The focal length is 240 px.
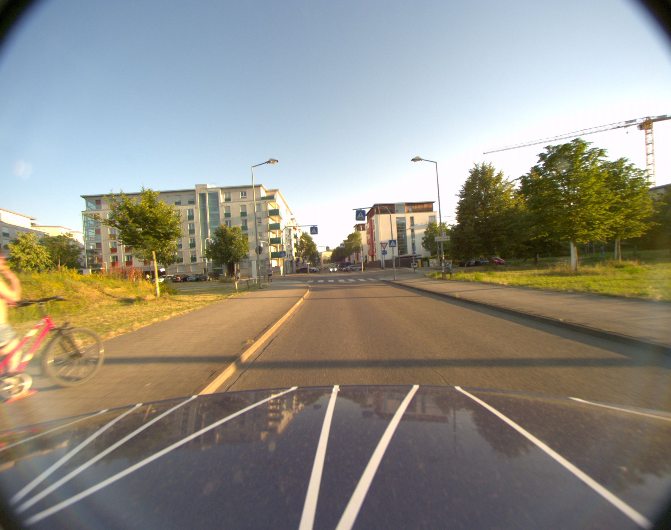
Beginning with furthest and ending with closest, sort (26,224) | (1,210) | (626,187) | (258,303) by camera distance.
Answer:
(26,224), (1,210), (626,187), (258,303)

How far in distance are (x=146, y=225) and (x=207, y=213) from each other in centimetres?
4192

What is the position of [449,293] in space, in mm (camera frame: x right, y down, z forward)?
(5267, 1184, 10978)

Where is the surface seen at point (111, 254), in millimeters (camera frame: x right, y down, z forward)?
(-45425, -2578, 47474)

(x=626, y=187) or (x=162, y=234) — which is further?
(x=626, y=187)

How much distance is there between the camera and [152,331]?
6078 mm

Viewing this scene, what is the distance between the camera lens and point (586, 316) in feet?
19.0

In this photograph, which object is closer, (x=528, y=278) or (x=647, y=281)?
(x=647, y=281)

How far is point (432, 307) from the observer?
336 inches

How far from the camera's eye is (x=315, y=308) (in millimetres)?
9127

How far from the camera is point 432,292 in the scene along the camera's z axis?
38.3 feet

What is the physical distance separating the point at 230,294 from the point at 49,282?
7.31 m

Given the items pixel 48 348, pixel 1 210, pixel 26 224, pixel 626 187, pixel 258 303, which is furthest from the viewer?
pixel 26 224

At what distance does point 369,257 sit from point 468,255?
131 ft

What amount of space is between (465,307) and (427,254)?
162ft

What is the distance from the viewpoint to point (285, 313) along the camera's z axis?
7.92 meters

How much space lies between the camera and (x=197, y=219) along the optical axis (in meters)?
47.3

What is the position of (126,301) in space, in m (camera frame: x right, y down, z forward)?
(-10.00, 1.63, 11.20)

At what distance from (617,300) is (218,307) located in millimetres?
13315

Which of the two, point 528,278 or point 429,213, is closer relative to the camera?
point 528,278

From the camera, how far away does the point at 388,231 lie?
54.2m

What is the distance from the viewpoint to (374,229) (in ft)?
183

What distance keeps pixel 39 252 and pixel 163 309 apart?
93.2 feet
